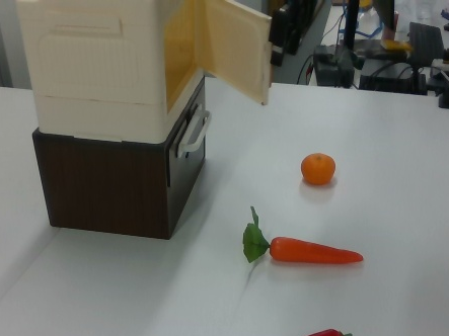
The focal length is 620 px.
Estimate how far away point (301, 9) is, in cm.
102.0
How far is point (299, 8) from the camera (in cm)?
102.0
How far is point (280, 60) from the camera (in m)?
1.068
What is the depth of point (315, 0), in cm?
107.5
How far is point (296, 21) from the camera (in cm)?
102.8
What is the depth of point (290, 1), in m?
1.004
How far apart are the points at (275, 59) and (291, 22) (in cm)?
6.5
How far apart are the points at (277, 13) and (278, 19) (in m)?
0.010
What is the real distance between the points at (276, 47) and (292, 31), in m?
0.037
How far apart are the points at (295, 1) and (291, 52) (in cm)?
12.8
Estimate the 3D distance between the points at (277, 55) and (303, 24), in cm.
7.5
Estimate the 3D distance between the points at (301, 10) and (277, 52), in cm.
7.7
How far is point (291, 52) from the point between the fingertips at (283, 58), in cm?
2.8
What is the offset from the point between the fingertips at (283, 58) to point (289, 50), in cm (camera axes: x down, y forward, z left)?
-1.9, 1.6, -1.4
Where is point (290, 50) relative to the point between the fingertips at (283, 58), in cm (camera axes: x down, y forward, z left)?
-1.9, 1.5, -1.5
